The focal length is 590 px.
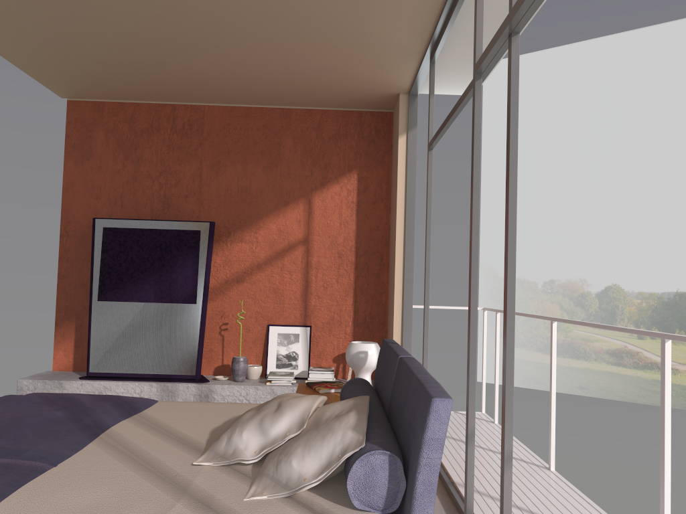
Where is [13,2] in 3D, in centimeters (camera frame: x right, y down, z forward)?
(-230, -178, 415)

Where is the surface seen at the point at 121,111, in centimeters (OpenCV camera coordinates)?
(-236, -156, 634)

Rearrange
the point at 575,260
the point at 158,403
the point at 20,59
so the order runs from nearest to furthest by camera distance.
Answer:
1. the point at 158,403
2. the point at 20,59
3. the point at 575,260

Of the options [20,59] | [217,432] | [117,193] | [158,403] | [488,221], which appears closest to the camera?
[217,432]

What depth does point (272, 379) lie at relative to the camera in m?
5.75

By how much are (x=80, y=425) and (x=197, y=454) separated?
0.68 m

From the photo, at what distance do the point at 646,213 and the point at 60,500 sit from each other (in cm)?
2125

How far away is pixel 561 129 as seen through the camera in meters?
21.8

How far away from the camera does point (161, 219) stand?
5919 mm

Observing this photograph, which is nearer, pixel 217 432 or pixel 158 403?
pixel 217 432

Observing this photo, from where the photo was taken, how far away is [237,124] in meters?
6.36

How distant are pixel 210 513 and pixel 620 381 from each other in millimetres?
21049

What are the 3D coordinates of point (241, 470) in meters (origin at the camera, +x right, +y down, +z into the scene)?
(-0.37, 0.78, 2.16)

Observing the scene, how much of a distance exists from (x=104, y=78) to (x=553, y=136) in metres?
19.4

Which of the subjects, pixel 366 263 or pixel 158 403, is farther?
pixel 366 263

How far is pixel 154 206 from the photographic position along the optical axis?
20.7 feet

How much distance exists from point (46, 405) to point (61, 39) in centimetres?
314

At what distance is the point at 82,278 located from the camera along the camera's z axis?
6252mm

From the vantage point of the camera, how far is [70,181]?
630 cm

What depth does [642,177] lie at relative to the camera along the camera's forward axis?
787 inches

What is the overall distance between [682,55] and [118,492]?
22.4 metres

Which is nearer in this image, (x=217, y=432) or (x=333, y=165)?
(x=217, y=432)

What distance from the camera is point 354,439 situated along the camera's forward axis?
1.95 meters
